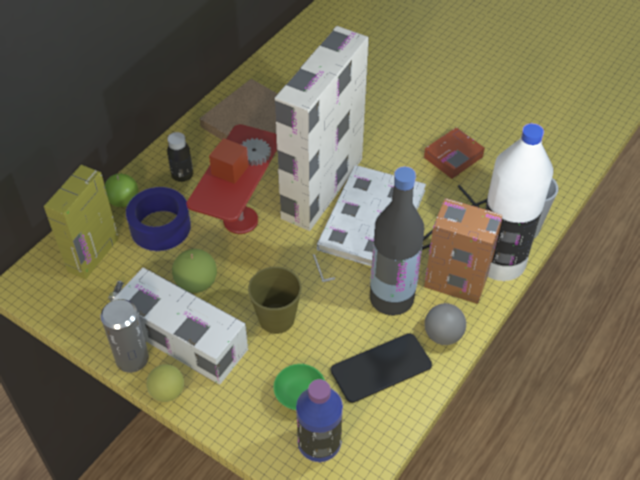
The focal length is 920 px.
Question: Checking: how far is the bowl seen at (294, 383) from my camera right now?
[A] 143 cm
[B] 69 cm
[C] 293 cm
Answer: A

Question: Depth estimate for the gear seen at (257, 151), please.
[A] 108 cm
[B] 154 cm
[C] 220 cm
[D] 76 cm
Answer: B

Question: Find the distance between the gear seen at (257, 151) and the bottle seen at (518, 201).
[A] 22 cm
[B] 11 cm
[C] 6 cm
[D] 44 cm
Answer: D

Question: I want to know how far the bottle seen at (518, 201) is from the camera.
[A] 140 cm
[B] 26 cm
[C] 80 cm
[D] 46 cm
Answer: A

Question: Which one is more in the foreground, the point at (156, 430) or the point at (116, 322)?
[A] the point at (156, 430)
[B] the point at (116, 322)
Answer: B

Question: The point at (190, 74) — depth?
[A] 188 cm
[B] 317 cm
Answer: A

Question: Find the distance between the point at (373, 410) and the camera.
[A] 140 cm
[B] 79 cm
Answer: A

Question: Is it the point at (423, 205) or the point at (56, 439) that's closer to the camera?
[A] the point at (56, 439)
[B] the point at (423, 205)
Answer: B

